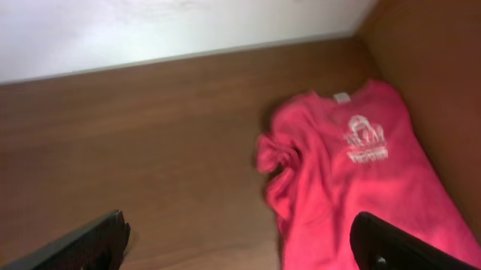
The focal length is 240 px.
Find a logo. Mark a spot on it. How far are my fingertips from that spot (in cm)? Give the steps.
Where the fingertips would meet: at (237, 223), depth ≈ 9.5 cm
Logo: at (364, 138), depth ≈ 51.2 cm
Forward = object depth − fingertip depth = 51.2 − 9.5 = 41.7 cm
Right of the fingertips ≈ 26.7 cm
Down from the fingertips ≈ -2.6 cm
Total distance = √(forward² + right² + down²) = √(41.7² + 26.7² + (-2.6)²) = 49.6 cm
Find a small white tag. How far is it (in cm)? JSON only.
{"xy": [341, 97], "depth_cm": 56.6}
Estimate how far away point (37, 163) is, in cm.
43.5
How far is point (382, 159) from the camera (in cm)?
50.5
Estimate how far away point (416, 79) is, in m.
0.53
